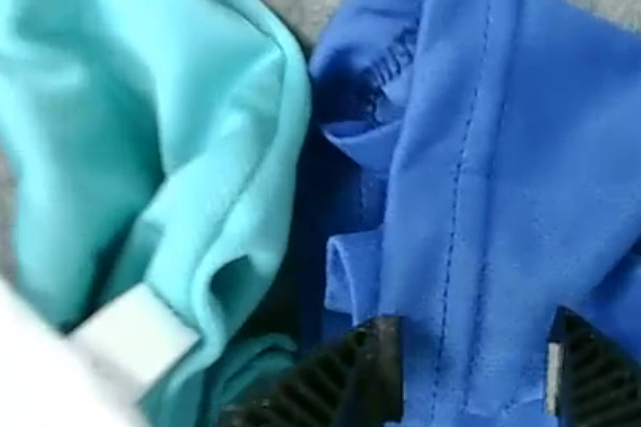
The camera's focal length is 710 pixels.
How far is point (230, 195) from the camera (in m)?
0.12
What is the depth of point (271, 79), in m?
0.14
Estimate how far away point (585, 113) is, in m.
0.14
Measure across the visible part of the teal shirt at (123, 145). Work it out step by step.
Physical size ≈ 5.4 cm
Opposite edges: (13, 170), (311, 105)
Size in the image = √((311 - 13)² + (170 - 105)²) = 305 px
